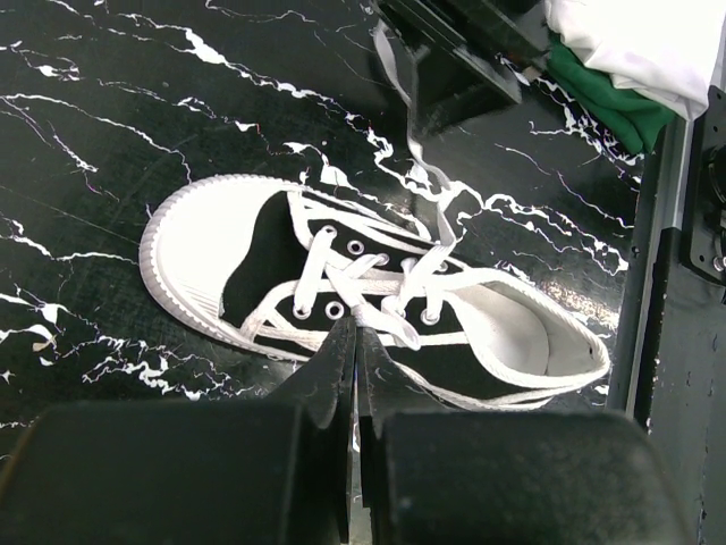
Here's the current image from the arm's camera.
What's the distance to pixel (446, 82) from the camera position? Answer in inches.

The distance between the lens and pixel (446, 82) is 10.1in.

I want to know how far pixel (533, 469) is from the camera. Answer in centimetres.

Looking through the camera, pixel (533, 469) is about 3.2cm away.

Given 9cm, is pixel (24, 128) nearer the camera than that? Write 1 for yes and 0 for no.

0

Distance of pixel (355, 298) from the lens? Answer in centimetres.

Relative to the camera, pixel (355, 298) sits at a depth of 20.9cm.

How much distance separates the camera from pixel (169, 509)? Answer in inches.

The estimated depth of pixel (169, 509) from the camera is 1.2in.

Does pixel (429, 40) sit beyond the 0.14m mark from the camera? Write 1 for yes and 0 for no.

1

